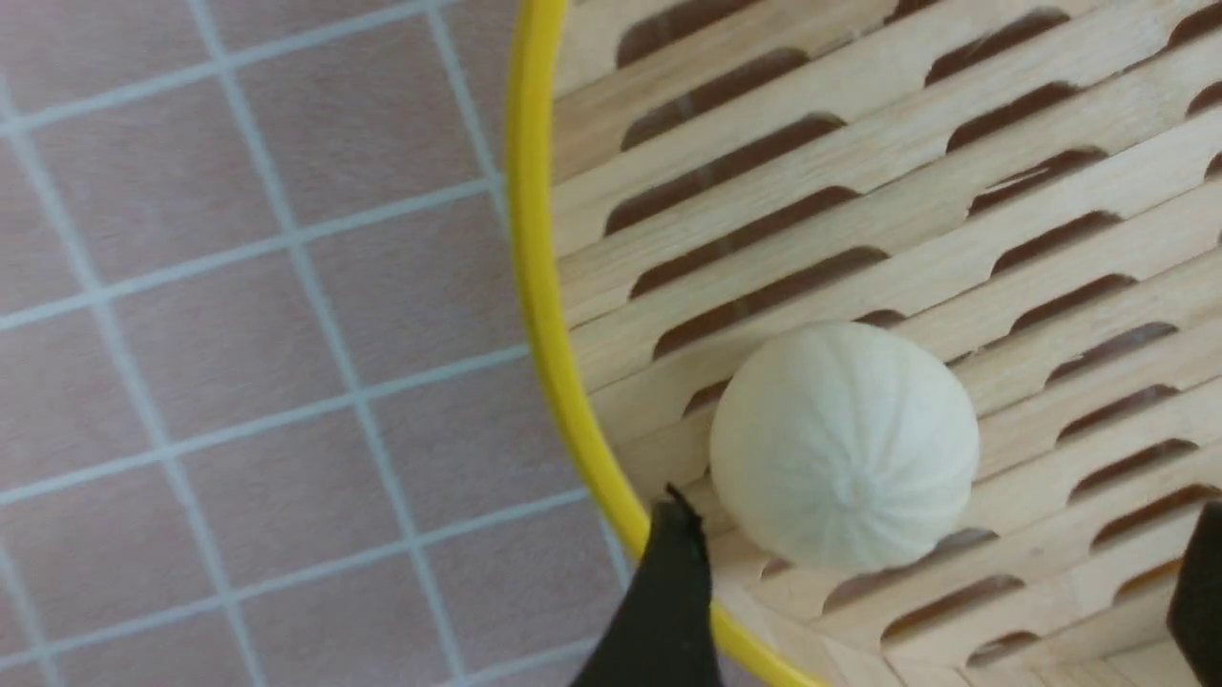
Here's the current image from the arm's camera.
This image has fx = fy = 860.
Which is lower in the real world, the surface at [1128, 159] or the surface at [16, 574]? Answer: The surface at [16, 574]
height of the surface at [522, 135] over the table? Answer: 2.4 inches
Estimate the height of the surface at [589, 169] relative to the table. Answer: 1.4 inches
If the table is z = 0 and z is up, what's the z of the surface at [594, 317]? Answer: 1.4 inches
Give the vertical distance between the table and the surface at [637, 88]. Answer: 1.4 inches
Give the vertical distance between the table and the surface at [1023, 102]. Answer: 1.3 inches
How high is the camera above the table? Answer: 8.0 inches
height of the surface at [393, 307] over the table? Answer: 0.0 inches
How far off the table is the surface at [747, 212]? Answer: 1.4 inches
